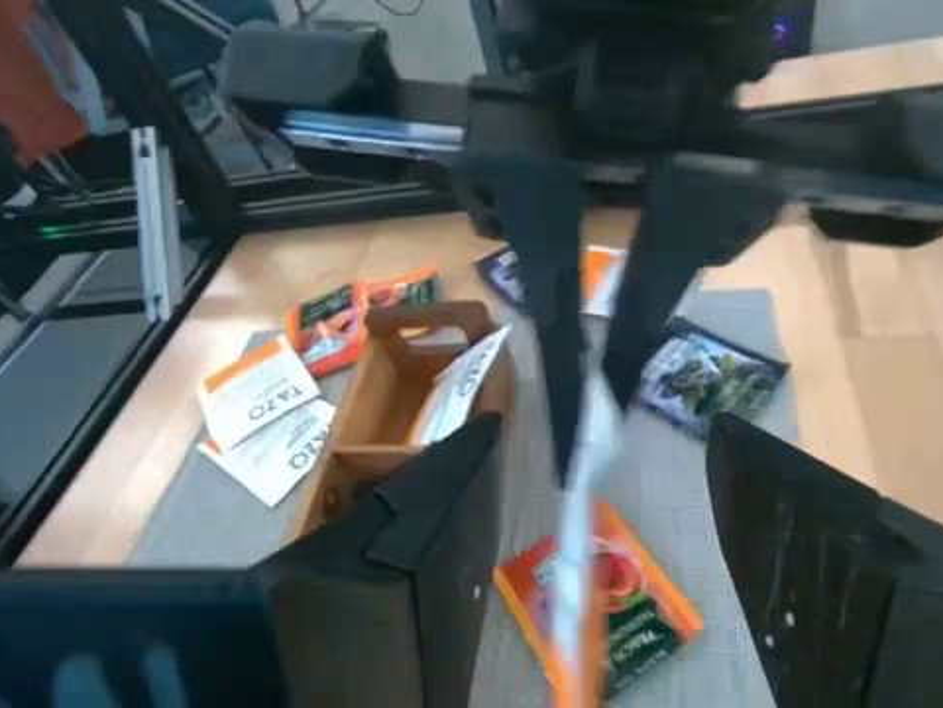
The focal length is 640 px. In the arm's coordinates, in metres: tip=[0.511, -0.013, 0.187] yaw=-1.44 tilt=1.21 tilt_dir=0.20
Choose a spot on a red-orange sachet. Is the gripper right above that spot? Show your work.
Red-orange sachet: at (627, 604)
Spot straight below the gripper: below the picture
Gap right in the picture ≈ -0.009 m
Gap up in the picture ≈ 0.064 m
Picture right, in the arm's axes = (cos(yaw), sin(yaw)) = (cos(-1.44), sin(-1.44)) = (0.130, -0.991)
Picture up, in the arm's axes = (-sin(yaw), cos(yaw)) = (0.991, 0.130)
Move = gap right × picture right + gap up × picture up = -0.009 × (0.130, -0.991) + 0.064 × (0.991, 0.130) = (0.062, 0.017) m
Goal = tip + move = (0.511, -0.013) + (0.062, 0.017) = (0.573, 0.004) m
Distance to move = √(0.062² + 0.017²) = 0.064 m
Lined up (within 0.02 m)? 0.064 ≥ 0.02, so no
